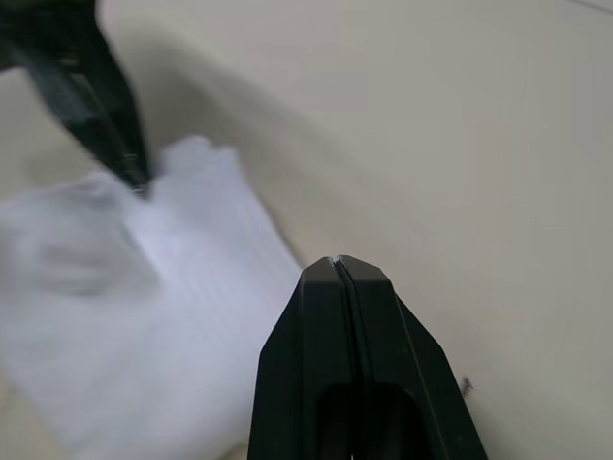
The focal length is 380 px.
Along the camera's viewing axis, the spot at (128, 142) is 6.0 inches out.
The distance of the spot at (364, 346) from the spot at (264, 382) is about 0.7 inches.
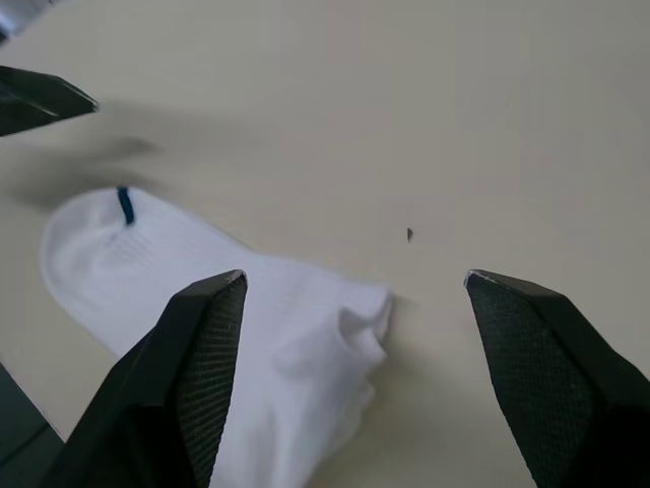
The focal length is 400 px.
Along the camera's viewing axis, the spot at (290, 447) is 5.7 inches out.
The distance of the spot at (562, 414) from the spot at (132, 303) is about 8.0 inches.
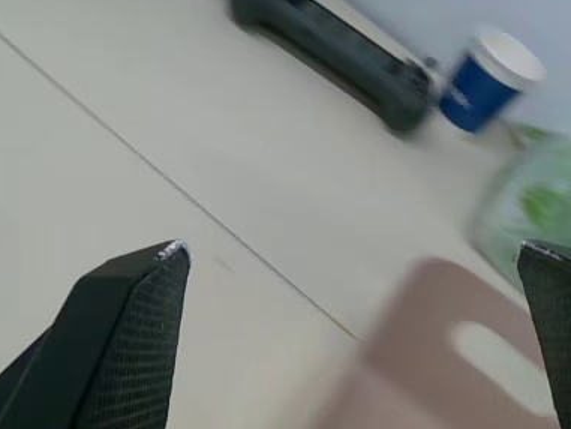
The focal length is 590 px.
Along the camera's viewing axis, the spot at (75, 140) is 13.9 inches out.
The distance of the spot at (322, 80) from the spot at (387, 113) is about 2.7 inches.
